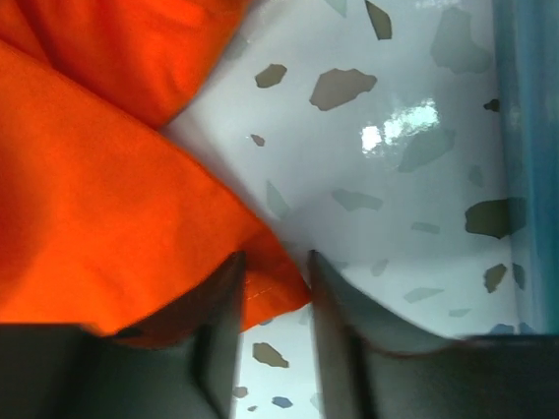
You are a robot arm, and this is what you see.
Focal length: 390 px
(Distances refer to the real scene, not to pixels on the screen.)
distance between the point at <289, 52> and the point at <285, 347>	12 cm.
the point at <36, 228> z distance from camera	15 cm.
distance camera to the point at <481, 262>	15 cm.
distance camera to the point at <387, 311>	9 cm.
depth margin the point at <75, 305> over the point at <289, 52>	5 cm.
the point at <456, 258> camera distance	15 cm.
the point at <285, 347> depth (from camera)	17 cm.
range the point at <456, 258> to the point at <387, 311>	7 cm.
